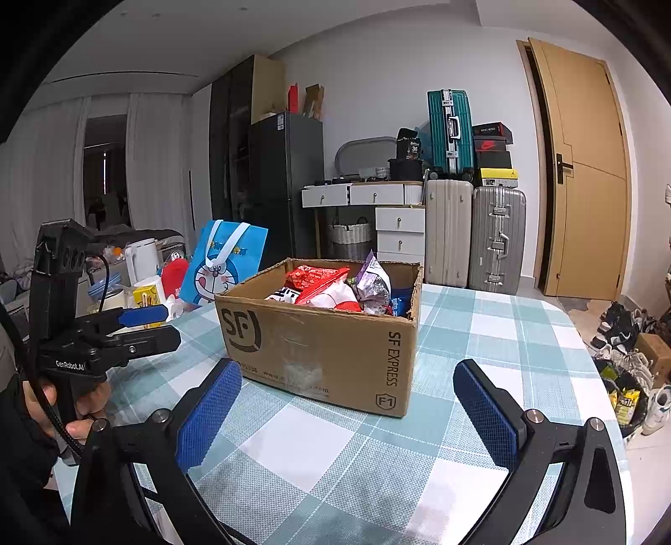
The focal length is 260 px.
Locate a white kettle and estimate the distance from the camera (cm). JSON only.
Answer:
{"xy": [143, 260], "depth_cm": 84.8}

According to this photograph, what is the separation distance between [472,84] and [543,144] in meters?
0.928

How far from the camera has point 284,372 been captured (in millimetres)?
262

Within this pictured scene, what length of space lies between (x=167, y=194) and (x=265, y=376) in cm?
408.5

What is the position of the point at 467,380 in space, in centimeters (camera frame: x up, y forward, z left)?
(-3.7, 9.2, -4.9)

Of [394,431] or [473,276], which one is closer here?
[394,431]

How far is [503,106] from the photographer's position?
1.705 metres

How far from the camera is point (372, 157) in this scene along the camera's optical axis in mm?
2411

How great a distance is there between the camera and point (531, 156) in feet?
5.774

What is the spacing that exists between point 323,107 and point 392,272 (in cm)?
306.5

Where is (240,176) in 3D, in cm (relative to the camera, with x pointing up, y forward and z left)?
(138.9, 276.7, 133.0)

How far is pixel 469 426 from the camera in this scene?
0.210 metres

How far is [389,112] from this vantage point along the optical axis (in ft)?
7.274

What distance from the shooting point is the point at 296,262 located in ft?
1.338

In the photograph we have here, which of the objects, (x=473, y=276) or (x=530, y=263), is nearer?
(x=473, y=276)

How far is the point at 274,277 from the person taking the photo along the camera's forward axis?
0.374 m

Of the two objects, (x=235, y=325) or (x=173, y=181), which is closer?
(x=235, y=325)

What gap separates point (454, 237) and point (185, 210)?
372.6 centimetres
